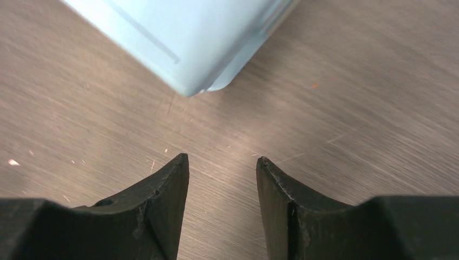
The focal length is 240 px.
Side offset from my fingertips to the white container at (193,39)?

1.3cm left

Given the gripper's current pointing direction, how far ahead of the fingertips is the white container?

2.7cm

